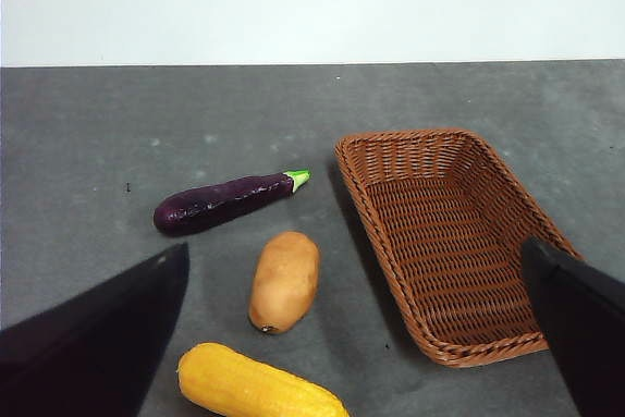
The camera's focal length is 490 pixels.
<question>Given the purple eggplant and the orange-brown potato, which one is closer to the end-effector's fingertips?</question>
<answer>the orange-brown potato</answer>
<question>Seen in this image, does the yellow corn cob lie right or left of the gripper?</question>
<answer>left</answer>
<question>If the gripper moves 28 cm straight forward, do its fingertips overshoot the position level with the yellow corn cob? Write 1 for yes and 0 for no.</question>
<answer>1</answer>
<question>If the yellow corn cob were slid to the orange-brown potato, which way would it move in the image, down or up?</question>
<answer>up</answer>
